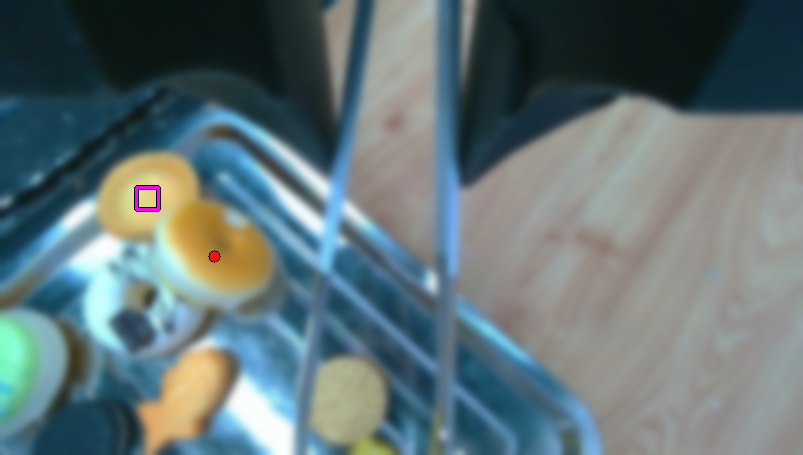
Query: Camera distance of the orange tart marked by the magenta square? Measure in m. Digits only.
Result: 0.255
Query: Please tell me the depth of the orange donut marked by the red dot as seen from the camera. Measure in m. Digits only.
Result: 0.221
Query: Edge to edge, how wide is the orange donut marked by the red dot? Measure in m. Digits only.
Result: 0.065
